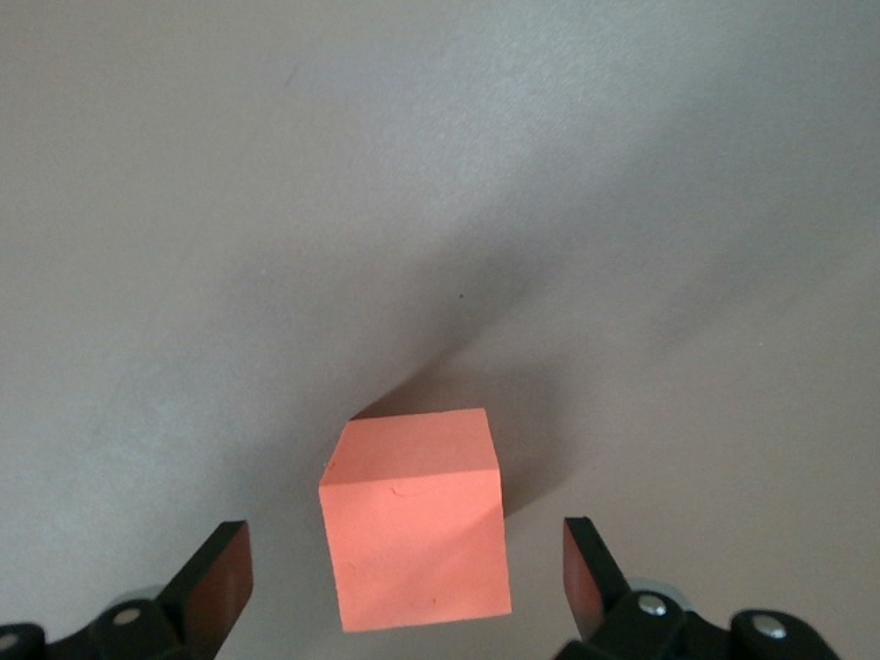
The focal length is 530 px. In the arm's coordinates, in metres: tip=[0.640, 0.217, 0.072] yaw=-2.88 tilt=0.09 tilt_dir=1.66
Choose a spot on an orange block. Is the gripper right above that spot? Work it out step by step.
Orange block: at (417, 519)
Where the gripper would land: (408, 524)
Gap right in the picture: about 0.002 m
Gap up in the picture: about 0.001 m
Picture right, in the arm's axes = (cos(yaw), sin(yaw)) = (cos(-2.88), sin(-2.88)) = (-0.966, -0.259)
Picture up, in the arm's axes = (-sin(yaw), cos(yaw)) = (0.259, -0.966)
Move = gap right * picture right + gap up * picture up = 0.002 * (-0.966, -0.259) + 0.001 * (0.259, -0.966) = (-0.002, -0.001) m
Goal = tip + move = (0.640, 0.217) + (-0.002, -0.001) = (0.638, 0.216) m
Distance to move = sqrt((-0.002)^2 + (-0.001)^2) = 0.002 m
Lined up (within 0.02 m)? 0.002 < 0.02, so yes
